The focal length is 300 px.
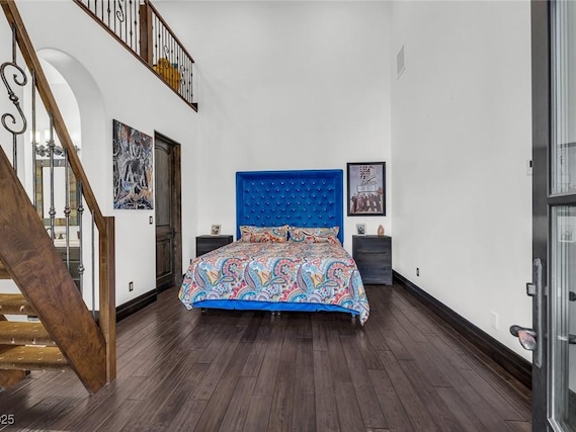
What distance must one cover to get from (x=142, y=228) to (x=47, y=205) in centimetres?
221

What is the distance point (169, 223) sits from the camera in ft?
15.0

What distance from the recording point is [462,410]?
1.71 meters

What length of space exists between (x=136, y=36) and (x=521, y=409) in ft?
17.1

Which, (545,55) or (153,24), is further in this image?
(153,24)

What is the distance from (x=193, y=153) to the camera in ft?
17.1

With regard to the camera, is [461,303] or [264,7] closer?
[461,303]

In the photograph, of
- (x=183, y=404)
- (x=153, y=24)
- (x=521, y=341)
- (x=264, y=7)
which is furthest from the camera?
(x=264, y=7)

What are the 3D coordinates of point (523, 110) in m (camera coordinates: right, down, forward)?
(1.53, -0.68, 1.95)

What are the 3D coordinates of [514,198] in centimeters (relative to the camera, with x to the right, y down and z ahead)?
(154, -12, 205)

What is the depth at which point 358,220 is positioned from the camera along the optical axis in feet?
16.9

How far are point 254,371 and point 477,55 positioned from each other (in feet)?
10.00

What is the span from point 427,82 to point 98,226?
3.65 metres

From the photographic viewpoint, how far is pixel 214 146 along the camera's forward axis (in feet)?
17.5

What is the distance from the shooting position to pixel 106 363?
1.94 meters

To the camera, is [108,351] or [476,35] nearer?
[108,351]

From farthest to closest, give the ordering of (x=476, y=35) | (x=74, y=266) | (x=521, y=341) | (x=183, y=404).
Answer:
(x=74, y=266) → (x=476, y=35) → (x=183, y=404) → (x=521, y=341)

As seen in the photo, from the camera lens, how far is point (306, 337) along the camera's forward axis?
2720mm

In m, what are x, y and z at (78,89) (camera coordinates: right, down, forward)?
(-2.09, -1.26, 2.89)

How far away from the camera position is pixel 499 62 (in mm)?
2190

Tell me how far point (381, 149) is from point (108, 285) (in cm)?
454

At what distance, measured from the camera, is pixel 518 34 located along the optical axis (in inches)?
78.2

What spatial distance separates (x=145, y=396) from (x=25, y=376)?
94 cm
